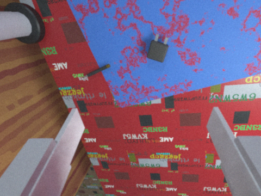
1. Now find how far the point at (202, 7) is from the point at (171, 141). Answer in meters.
0.38
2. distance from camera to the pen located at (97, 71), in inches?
16
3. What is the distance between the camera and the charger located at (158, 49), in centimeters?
33
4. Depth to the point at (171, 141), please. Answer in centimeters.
48
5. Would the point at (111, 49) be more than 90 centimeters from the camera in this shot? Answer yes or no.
no
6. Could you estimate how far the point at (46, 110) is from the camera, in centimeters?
68
